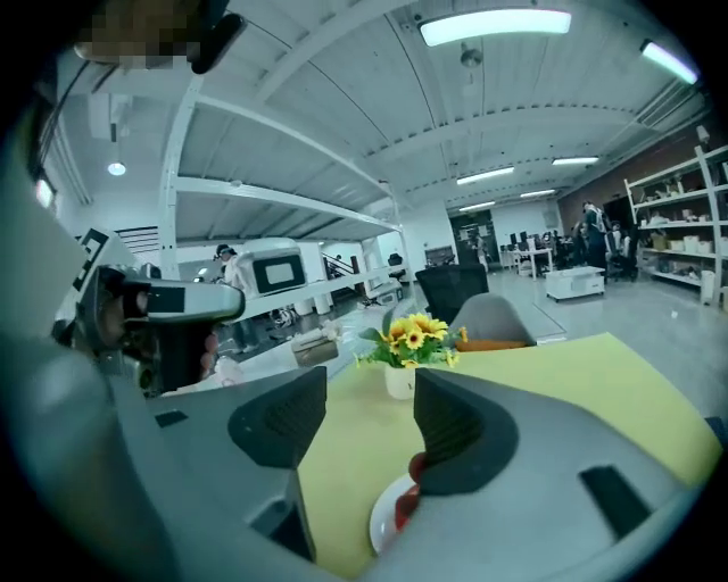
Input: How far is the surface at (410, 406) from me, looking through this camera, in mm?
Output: 312mm
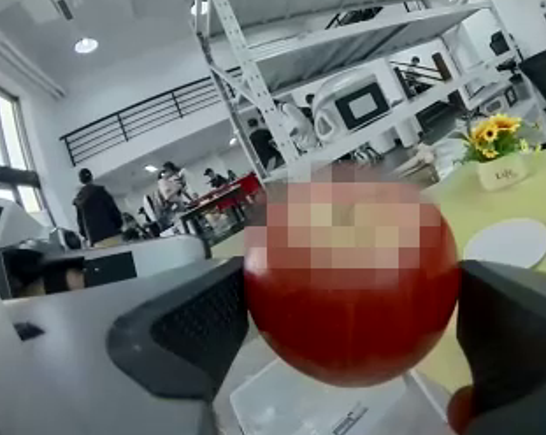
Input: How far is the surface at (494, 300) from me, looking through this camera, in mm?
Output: 58mm
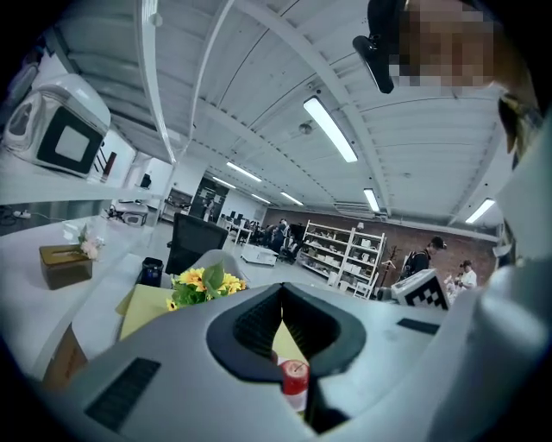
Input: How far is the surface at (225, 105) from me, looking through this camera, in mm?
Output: 1833mm
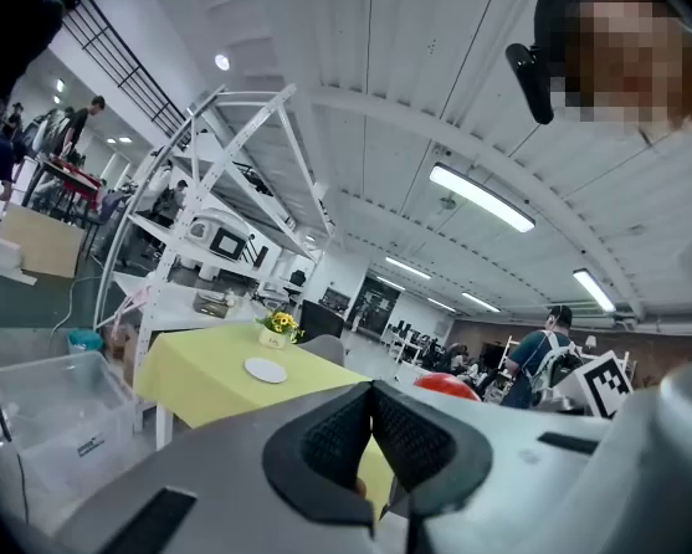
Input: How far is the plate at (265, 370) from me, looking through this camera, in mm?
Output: 597mm
